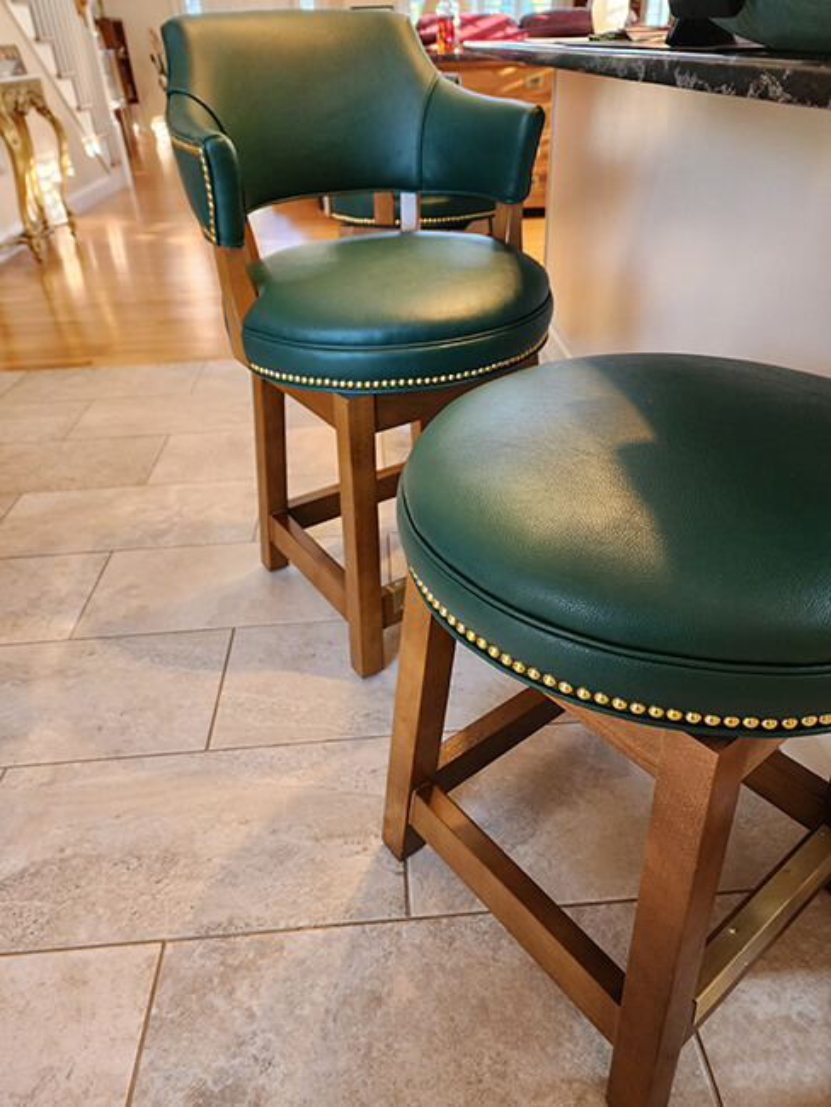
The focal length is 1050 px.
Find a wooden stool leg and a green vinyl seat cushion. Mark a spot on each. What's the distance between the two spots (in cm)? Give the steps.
Wooden stool leg: pixel (675, 915), depth ~ 98.2 cm
Green vinyl seat cushion: pixel (395, 310), depth ~ 139.1 cm
Difference across the image ~ 71.2 cm
Depth difference = 139.1 - 98.2 = 40.9 cm
Total distance = sqrt(difference across the image**2 + depth difference**2) = sqrt(71.2**2 + 40.9**2) = 82.1 cm
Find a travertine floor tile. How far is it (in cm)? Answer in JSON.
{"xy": [375, 1026], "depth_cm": 121.2}
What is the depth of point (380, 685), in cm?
168.7
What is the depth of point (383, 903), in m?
1.34
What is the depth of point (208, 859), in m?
1.41
